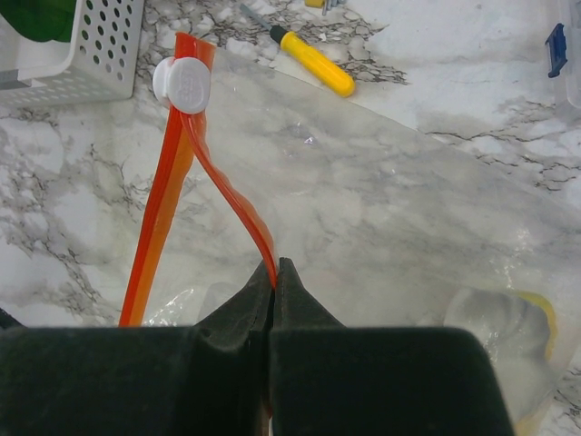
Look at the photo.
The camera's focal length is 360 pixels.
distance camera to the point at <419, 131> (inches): 11
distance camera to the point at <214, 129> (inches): 14
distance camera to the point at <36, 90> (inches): 14
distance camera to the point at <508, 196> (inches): 10
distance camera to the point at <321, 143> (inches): 12
